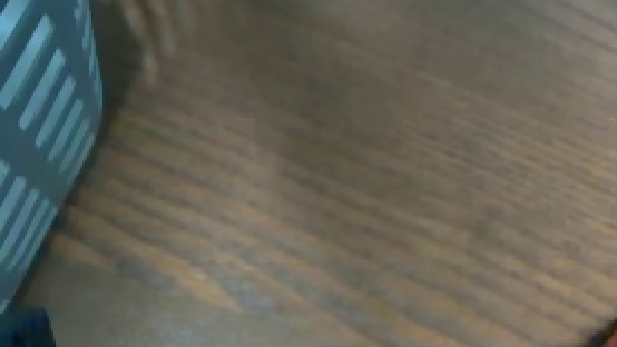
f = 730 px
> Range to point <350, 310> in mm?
343
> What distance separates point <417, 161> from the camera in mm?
360
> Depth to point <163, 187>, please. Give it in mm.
345
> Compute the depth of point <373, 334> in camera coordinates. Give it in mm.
342
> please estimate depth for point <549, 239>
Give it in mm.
359
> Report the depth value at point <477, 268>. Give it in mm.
352
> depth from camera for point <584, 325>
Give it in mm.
352
